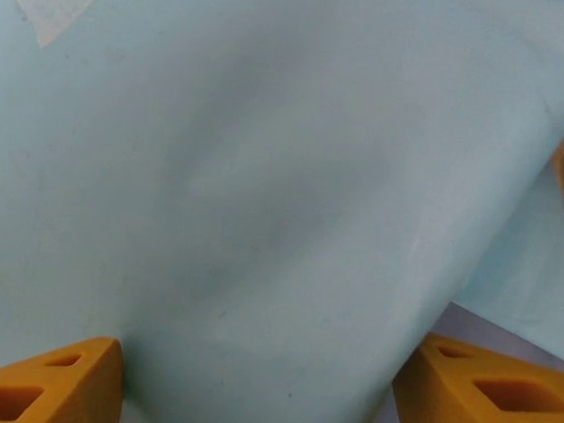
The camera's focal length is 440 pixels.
camera to point (221, 180) distance pls
Give it in centimetres. Answer in JSON. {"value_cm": 9.4}
how far away is point (309, 208) from the camera in this shot
Give it in centimetres. Answer in JSON. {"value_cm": 8.9}
If I'm looking through this camera, how far away is point (364, 362) (centimetres)? Answer in JSON. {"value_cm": 8.0}
Between point (364, 362) and point (309, 208), how far is it (centimetres)? Answer in JSON. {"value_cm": 3.0}
Can you tell if point (151, 111) is more than 7 centimetres away from the camera? Answer in JSON. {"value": true}
